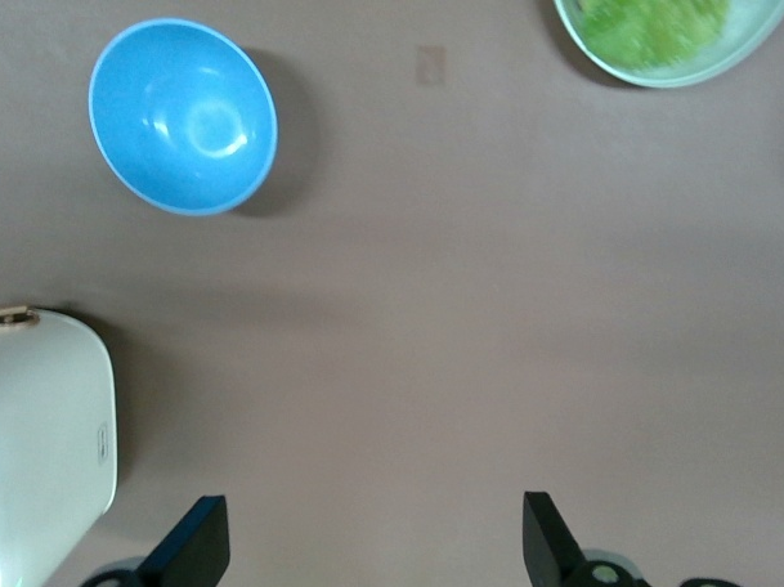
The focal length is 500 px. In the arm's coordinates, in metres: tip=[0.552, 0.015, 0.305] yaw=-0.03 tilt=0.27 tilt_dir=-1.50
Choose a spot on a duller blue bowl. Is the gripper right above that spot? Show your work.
Duller blue bowl: at (184, 116)
Going straight down, the gripper lands at: (388, 262)
Offset right in the picture ≈ -0.162 m
Offset up in the picture ≈ 0.128 m
Picture right, in the arm's axes = (cos(yaw), sin(yaw)) = (cos(-0.03), sin(-0.03)) = (1.000, -0.030)
Picture up, in the arm's axes = (-sin(yaw), cos(yaw)) = (0.030, 1.000)
Move = offset right × picture right + offset up × picture up = -0.162 × (1.000, -0.030) + 0.128 × (0.030, 1.000) = (-0.158, 0.133) m
Goal = tip + move = (0.552, 0.015) + (-0.158, 0.133) = (0.394, 0.148) m
Distance to move = √((-0.158)² + 0.133²) = 0.207 m
Lined up (within 0.02 m)? 0.207 ≥ 0.02, so no
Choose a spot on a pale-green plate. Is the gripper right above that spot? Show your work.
Pale-green plate: at (753, 45)
Going straight down, the gripper lands at: (388, 262)
Offset right in the picture ≈ 0.290 m
Offset up in the picture ≈ 0.174 m
Picture right, in the arm's axes = (cos(yaw), sin(yaw)) = (cos(-0.03), sin(-0.03)) = (1.000, -0.030)
Picture up, in the arm's axes = (-sin(yaw), cos(yaw)) = (0.030, 1.000)
Move = offset right × picture right + offset up × picture up = 0.290 × (1.000, -0.030) + 0.174 × (0.030, 1.000) = (0.295, 0.165) m
Goal = tip + move = (0.552, 0.015) + (0.295, 0.165) = (0.847, 0.180) m
Distance to move = √(0.295² + 0.165²) = 0.338 m
Lined up (within 0.02 m)? 0.338 ≥ 0.02, so no
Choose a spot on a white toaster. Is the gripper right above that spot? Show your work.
White toaster: at (44, 452)
Going straight down, the gripper lands at: (388, 262)
Offset right in the picture ≈ -0.271 m
Offset up in the picture ≈ -0.116 m
Picture right, in the arm's axes = (cos(yaw), sin(yaw)) = (cos(-0.03), sin(-0.03)) = (1.000, -0.030)
Picture up, in the arm's axes = (-sin(yaw), cos(yaw)) = (0.030, 1.000)
Move = offset right × picture right + offset up × picture up = -0.271 × (1.000, -0.030) + (-0.116) × (0.030, 1.000) = (-0.274, -0.108) m
Goal = tip + move = (0.552, 0.015) + (-0.274, -0.108) = (0.278, -0.093) m
Distance to move = √((-0.274)² + (-0.108)²) = 0.295 m
Lined up (within 0.02 m)? 0.295 ≥ 0.02, so no
